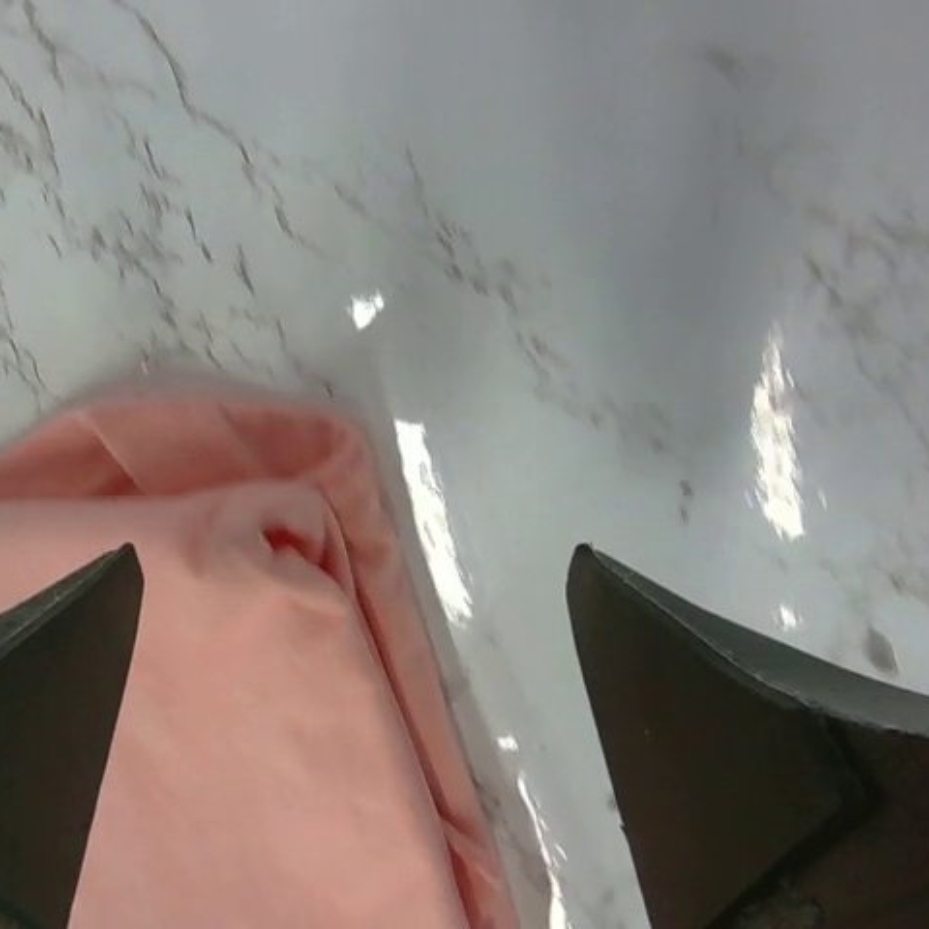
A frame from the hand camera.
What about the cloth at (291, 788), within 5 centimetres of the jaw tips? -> Nope
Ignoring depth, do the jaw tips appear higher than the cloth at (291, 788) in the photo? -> Yep
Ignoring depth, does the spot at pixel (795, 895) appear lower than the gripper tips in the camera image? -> Yep
